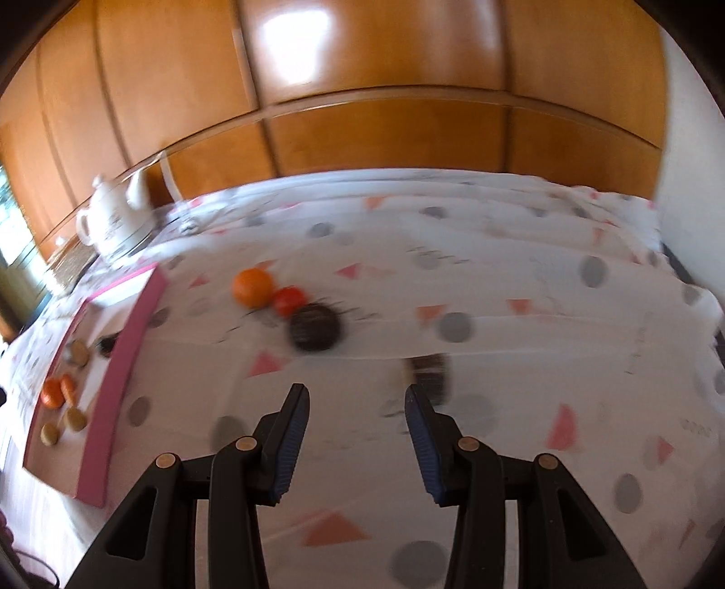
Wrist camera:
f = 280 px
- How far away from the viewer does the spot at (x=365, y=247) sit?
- I'd say 298 mm.
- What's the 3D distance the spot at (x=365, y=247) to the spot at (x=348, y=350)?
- The distance is about 137 mm.
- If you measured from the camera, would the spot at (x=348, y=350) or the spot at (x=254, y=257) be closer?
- The spot at (x=348, y=350) is closest.
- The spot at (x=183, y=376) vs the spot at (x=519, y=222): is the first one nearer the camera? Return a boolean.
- true
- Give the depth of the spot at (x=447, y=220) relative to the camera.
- It's about 295 mm away.
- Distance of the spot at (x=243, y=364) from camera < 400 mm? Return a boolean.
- true
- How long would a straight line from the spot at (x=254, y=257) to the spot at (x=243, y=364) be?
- Just about 152 mm.
